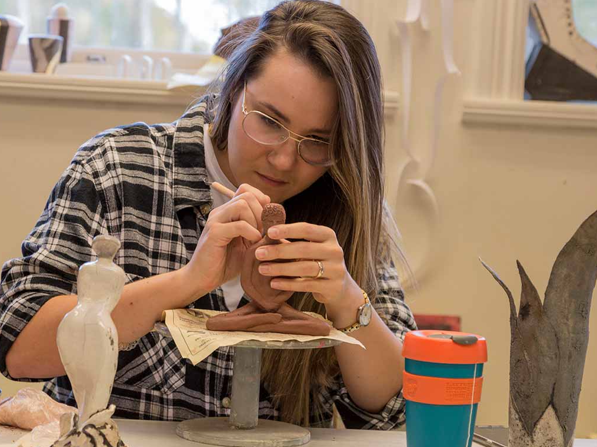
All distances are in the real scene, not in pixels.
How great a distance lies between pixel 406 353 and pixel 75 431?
428 millimetres

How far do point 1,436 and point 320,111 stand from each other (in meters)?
0.73

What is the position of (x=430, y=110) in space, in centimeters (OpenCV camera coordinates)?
(37, -32, 250)

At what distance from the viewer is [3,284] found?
1449mm

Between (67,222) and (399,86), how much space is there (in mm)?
1280

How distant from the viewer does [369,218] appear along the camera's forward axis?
162 centimetres

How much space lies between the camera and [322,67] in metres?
1.52

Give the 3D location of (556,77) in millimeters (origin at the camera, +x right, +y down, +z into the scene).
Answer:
(772, -439, 2647)

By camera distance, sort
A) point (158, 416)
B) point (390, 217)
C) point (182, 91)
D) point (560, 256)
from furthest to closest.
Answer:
point (182, 91) > point (390, 217) > point (158, 416) > point (560, 256)

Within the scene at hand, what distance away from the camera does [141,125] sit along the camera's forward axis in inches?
67.1

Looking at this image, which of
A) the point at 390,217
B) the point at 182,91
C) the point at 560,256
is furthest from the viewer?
the point at 182,91

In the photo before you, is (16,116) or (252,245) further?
(16,116)

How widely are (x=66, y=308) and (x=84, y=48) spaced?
145 cm

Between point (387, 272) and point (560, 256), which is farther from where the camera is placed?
point (387, 272)

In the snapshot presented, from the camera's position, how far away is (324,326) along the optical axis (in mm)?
1235

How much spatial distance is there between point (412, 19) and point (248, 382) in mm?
1481

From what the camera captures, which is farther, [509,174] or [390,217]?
[509,174]

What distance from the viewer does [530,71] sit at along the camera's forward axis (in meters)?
2.65

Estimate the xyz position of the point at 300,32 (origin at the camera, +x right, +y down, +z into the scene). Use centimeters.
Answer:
(0, -34, 155)

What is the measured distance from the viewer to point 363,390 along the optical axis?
154 centimetres

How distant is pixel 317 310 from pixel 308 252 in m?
0.32

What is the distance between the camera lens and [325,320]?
1329 mm

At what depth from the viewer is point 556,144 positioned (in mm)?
2577
